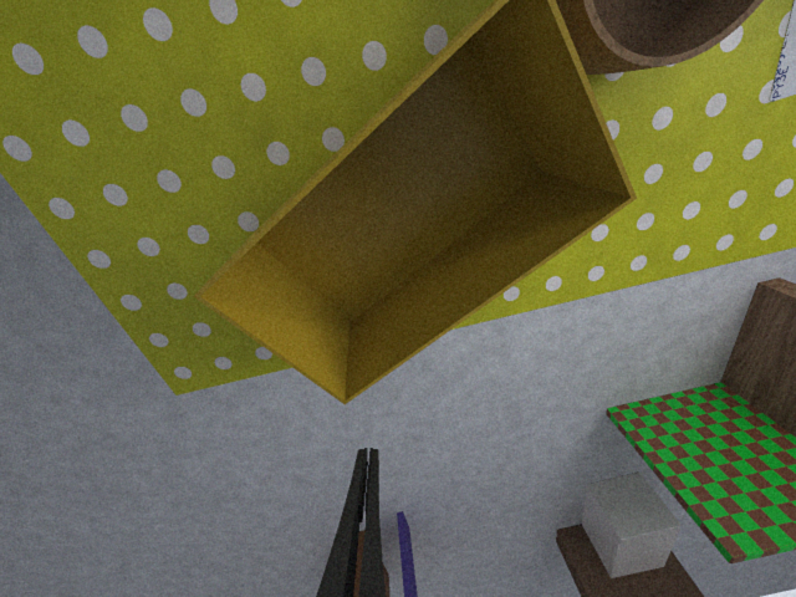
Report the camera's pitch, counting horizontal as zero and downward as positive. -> approximately 61 degrees
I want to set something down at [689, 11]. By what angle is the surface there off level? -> approximately 87 degrees
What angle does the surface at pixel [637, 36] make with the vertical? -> approximately 90 degrees
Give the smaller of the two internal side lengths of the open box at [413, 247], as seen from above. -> approximately 12.8 cm
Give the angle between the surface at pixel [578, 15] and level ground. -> approximately 90 degrees
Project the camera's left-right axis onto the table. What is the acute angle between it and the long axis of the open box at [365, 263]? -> approximately 40 degrees
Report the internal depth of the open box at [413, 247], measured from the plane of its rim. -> approximately 11.2 cm
